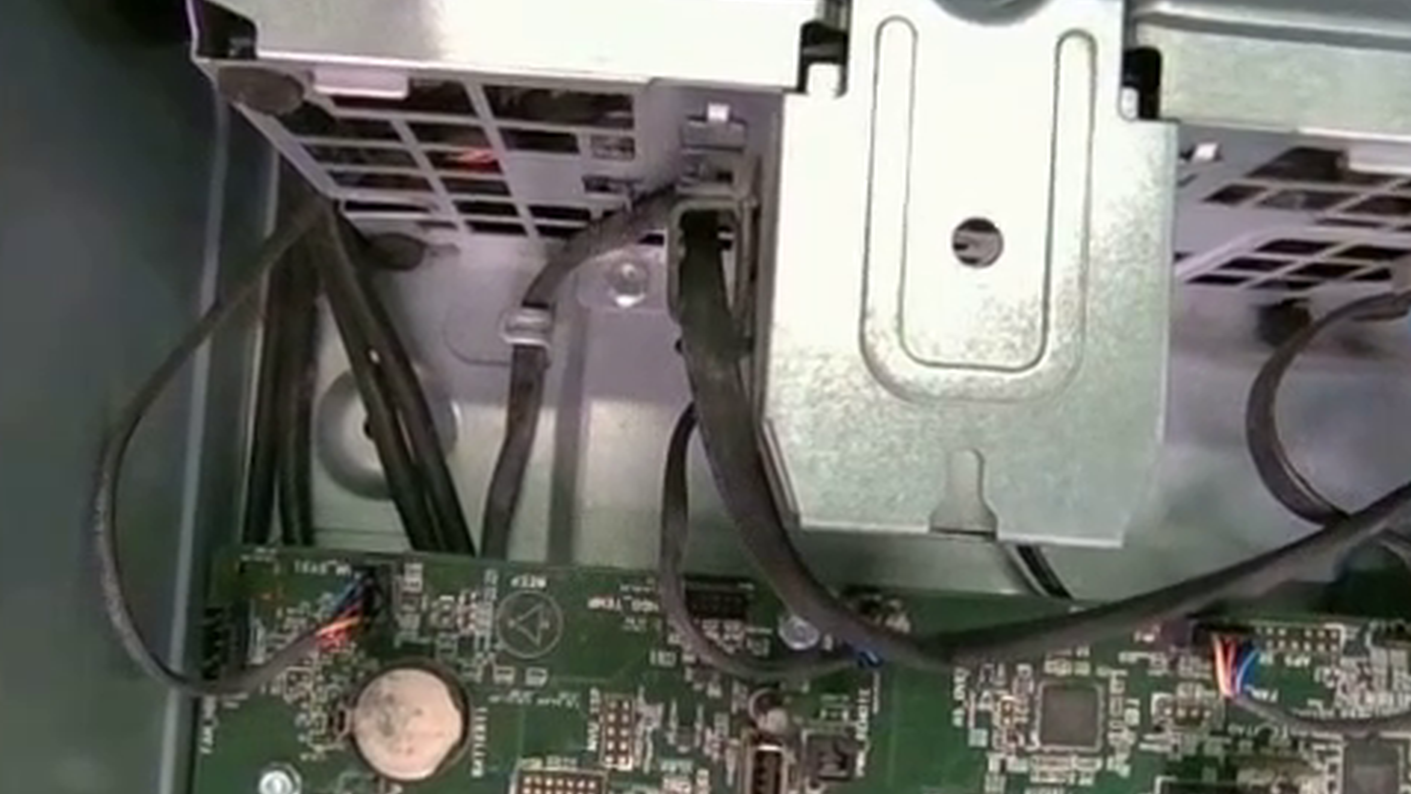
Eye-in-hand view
* **the coin battery near column 408, row 715 measured width (inches):** 0.9
* **further back: the metal drive cage near column 972, row 196 or the coin battery near column 408, row 715:** coin battery
* **the metal drive cage near column 972, row 196–the coin battery near column 408, row 715 distance (inches):** 5.3
